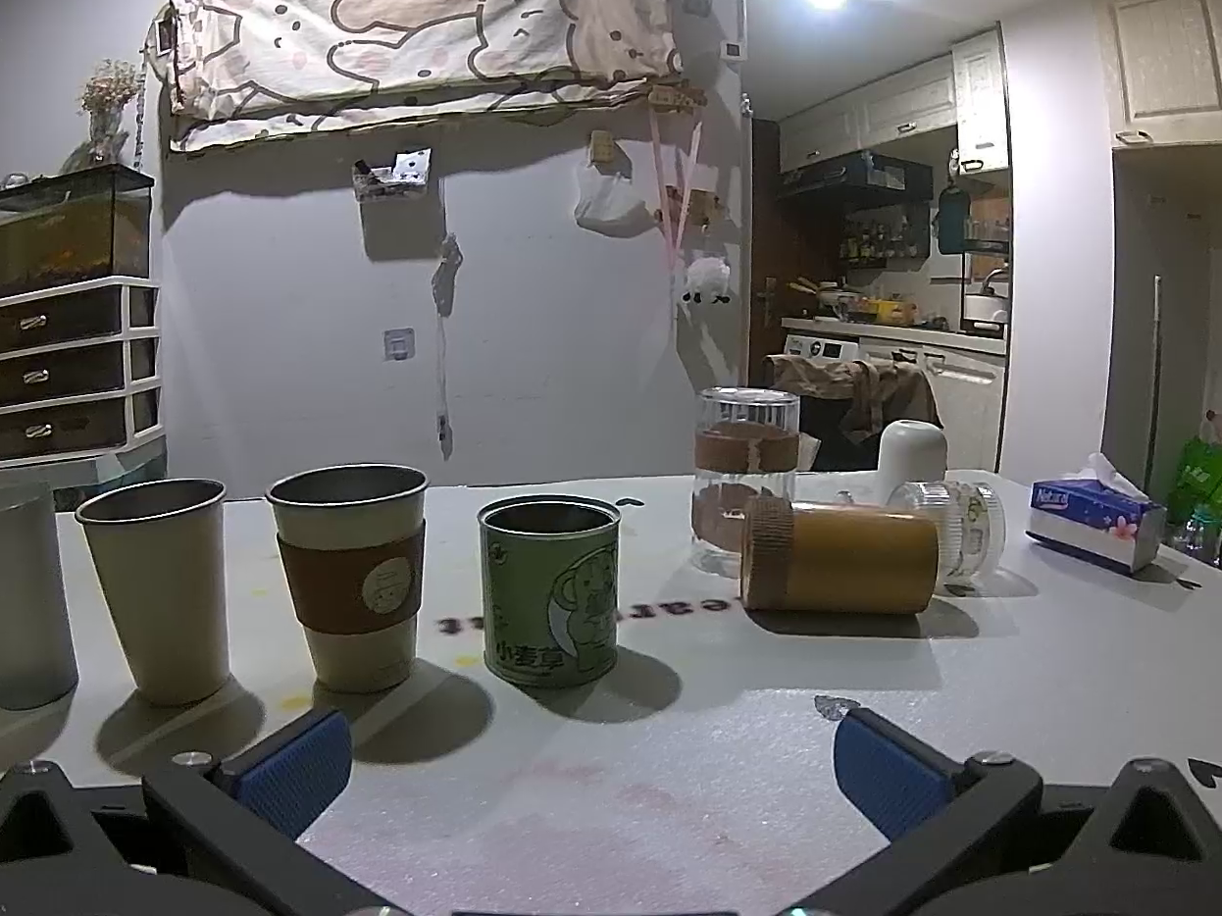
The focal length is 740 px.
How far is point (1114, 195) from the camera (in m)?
1.254
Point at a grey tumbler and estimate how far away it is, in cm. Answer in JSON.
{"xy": [5, 593], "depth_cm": 27.1}
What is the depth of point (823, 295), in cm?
290.9
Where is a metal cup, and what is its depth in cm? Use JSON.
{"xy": [157, 588], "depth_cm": 28.7}
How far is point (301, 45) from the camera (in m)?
0.939
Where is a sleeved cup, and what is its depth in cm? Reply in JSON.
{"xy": [353, 574], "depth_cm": 30.8}
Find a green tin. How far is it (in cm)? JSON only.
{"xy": [549, 593], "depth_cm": 33.0}
